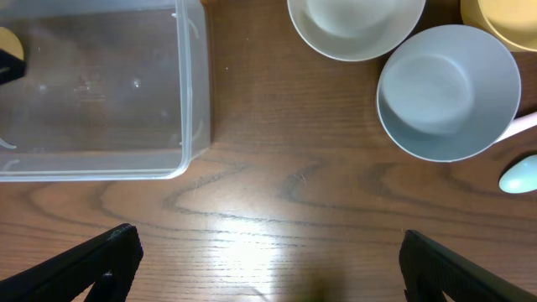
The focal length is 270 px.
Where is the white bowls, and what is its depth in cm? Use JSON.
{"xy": [448, 93], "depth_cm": 27.9}
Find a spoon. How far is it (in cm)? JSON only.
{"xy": [521, 177], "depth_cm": 27.5}
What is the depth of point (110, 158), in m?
0.33
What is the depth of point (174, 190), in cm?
32.3
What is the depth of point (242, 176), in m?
0.31
